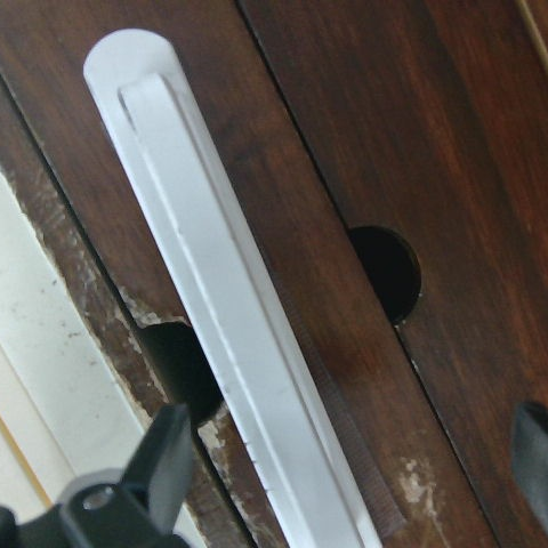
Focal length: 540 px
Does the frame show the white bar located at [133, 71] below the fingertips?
no
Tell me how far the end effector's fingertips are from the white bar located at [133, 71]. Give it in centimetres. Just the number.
12.0
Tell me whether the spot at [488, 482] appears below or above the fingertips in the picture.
below
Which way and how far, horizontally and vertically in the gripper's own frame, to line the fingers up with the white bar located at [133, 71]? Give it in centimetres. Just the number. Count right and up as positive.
-6.6, 9.7
